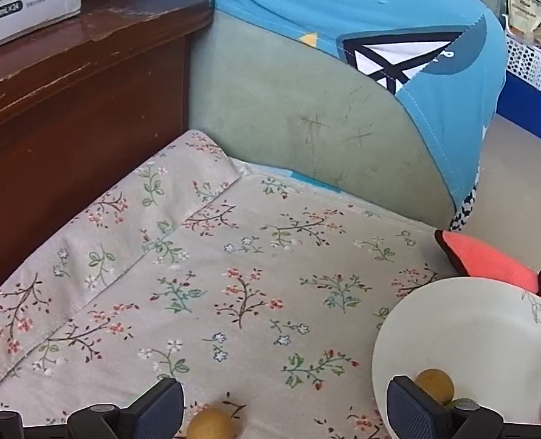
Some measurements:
The point at (36, 44) or the point at (492, 302): which one is nearer the camera?
The point at (36, 44) is the nearer one.

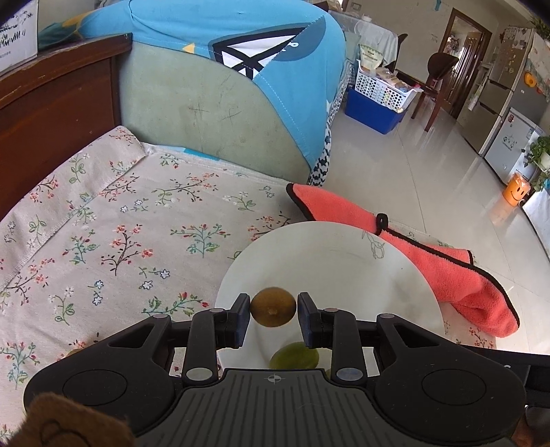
The brown kiwi-like fruit seen at (273, 306) or the floral tablecloth seen at (120, 240): which one is nearer the camera?
The brown kiwi-like fruit is the nearer one.

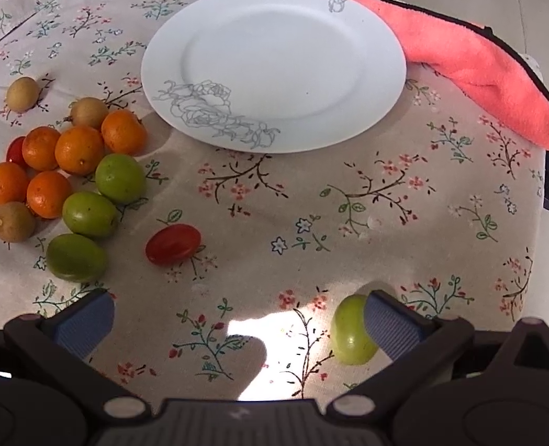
The point at (153, 324) or the point at (374, 99): which one is nearer the camera?
The point at (153, 324) is the nearer one.

